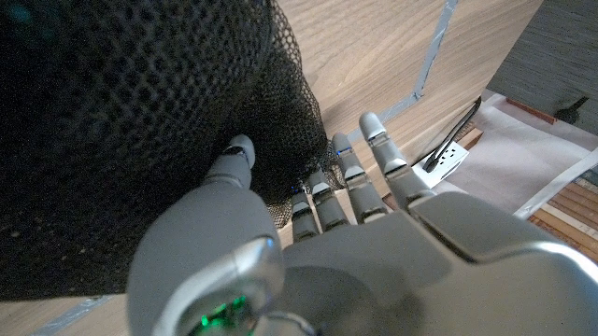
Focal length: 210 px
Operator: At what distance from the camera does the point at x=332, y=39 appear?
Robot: 5.6 inches
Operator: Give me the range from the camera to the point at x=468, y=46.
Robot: 9.9 inches
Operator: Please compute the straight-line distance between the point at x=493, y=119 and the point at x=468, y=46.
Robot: 14.9 inches
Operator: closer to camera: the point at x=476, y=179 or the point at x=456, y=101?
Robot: the point at x=456, y=101
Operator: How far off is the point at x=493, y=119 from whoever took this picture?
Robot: 20.0 inches
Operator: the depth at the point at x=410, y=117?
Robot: 11.4 inches
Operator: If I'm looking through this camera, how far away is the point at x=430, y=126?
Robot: 14.0 inches
